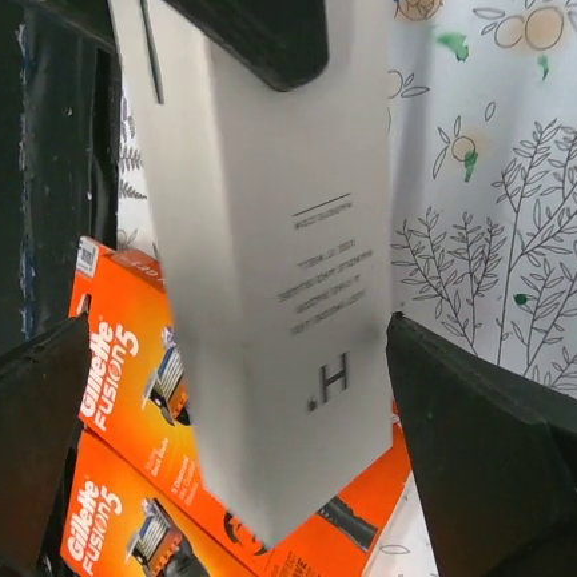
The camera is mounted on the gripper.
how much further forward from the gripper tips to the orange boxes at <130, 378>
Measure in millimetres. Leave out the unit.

46

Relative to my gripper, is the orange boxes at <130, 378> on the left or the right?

left

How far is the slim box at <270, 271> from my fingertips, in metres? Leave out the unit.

0.035

